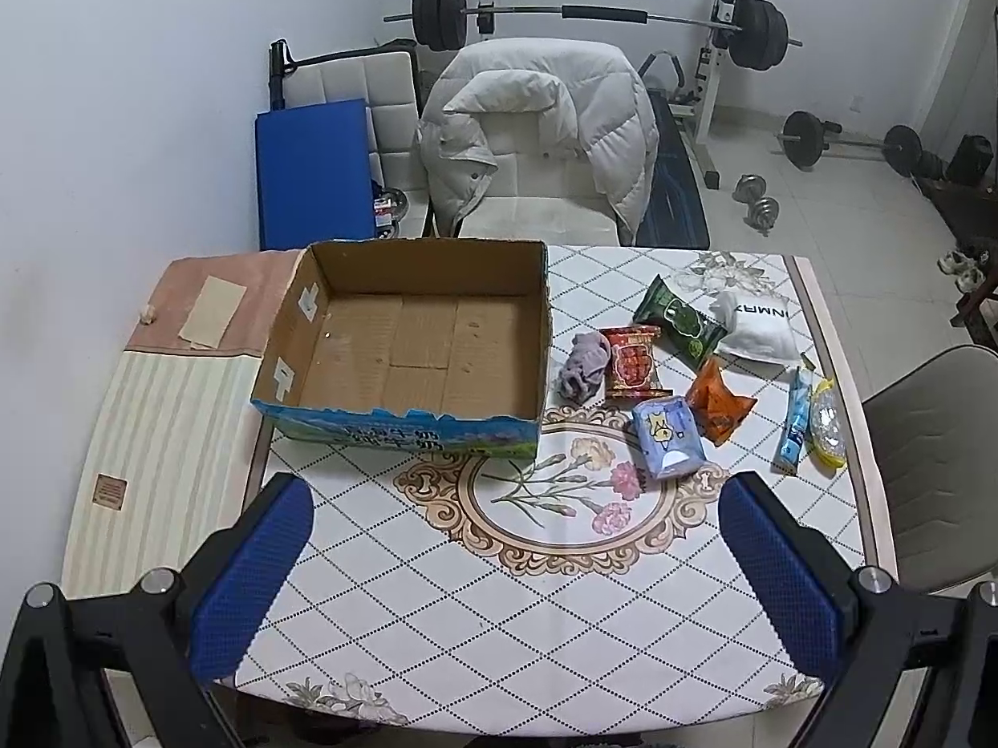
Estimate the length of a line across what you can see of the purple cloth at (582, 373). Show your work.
Physical size ≈ 10.5 cm
Opposite edges: (569, 404), (600, 332)
Apparent size = √((600 - 569)² + (404 - 332)²) = 78 px
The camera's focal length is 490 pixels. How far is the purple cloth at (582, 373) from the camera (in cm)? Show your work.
Distance = focal length × physical size / apparent size = 490 × 10.5 / 78 = 66.0 cm
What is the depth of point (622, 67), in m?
1.038
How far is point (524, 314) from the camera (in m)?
0.697
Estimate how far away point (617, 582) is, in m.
0.492
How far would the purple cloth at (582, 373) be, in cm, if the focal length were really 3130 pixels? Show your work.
Distance = focal length × physical size / apparent size = 3130 × 10.5 / 78 = 421.3 cm
